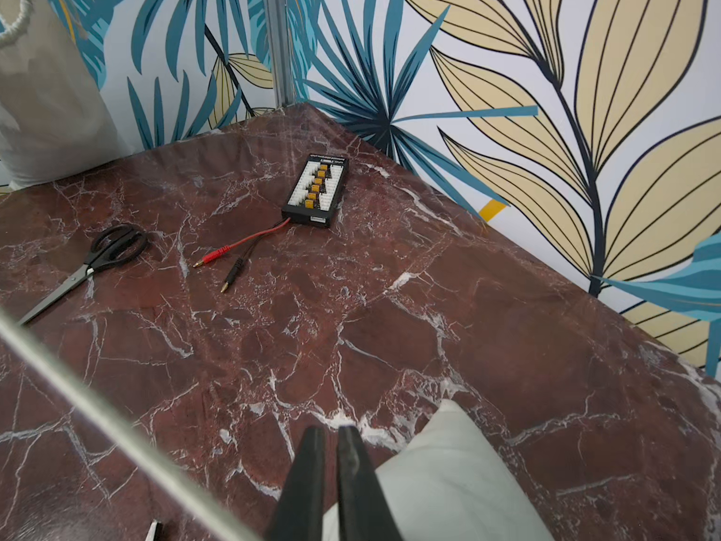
The spot at (x=142, y=14) has a depth from the camera of 474 mm.
The camera sees the spot at (x=267, y=137) at a depth of 571 mm.
Between the spot at (x=217, y=300) and the spot at (x=267, y=137), the distance is 346 mm.
Seen from the camera, the spot at (x=469, y=144) lies at a depth of 434 mm.
Relative to the camera, the spot at (x=607, y=147) sits at a depth of 331 mm.
Seen from the camera, the spot at (x=490, y=319) lies at a depth of 358 mm.
The distance from the camera to the spot at (x=443, y=260) is 408 mm.
